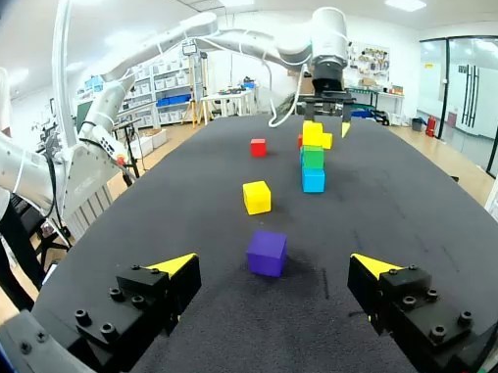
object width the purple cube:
3.3 cm
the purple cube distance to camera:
16.8 cm
